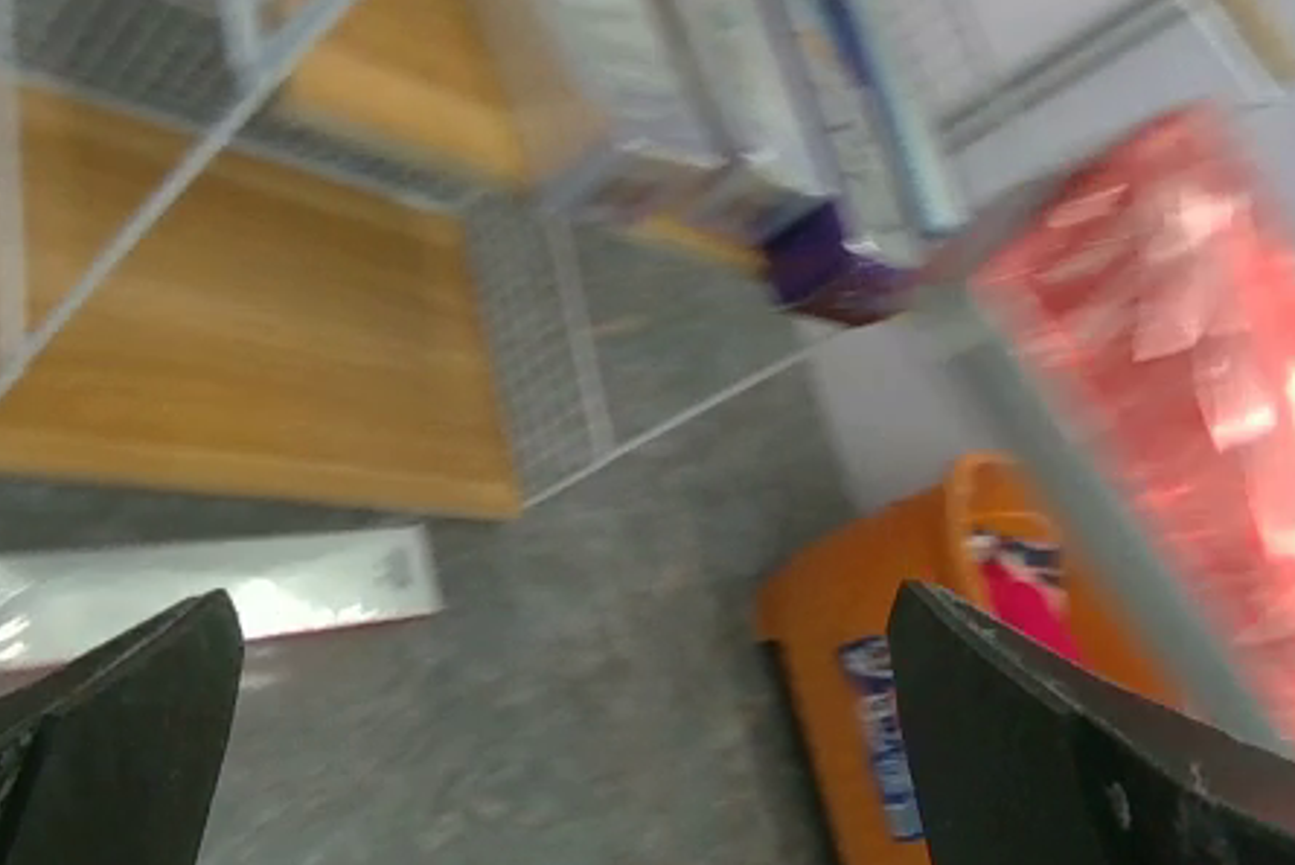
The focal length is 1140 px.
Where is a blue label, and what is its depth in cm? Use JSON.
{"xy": [865, 659], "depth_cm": 68.8}
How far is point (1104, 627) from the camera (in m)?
0.830
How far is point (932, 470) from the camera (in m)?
0.915
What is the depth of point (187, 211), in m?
0.542
